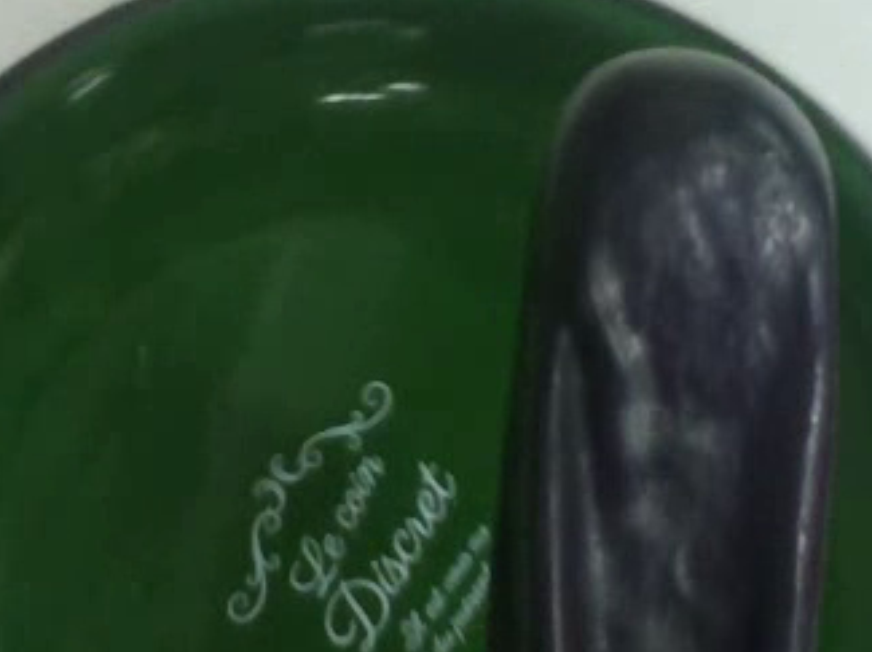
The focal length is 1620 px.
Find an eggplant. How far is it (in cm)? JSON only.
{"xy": [672, 460], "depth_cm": 15.6}
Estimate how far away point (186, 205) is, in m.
0.310
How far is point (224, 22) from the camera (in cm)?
29.8
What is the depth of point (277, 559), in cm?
30.8
